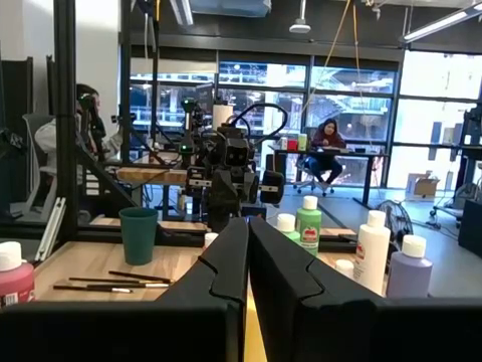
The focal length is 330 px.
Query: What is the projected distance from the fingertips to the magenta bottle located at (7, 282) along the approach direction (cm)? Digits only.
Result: 17.8
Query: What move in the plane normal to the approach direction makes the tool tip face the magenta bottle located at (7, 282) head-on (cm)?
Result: left by 23.3, then down by 15.9
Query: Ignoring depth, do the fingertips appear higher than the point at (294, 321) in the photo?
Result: yes
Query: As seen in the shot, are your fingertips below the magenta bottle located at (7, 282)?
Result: no
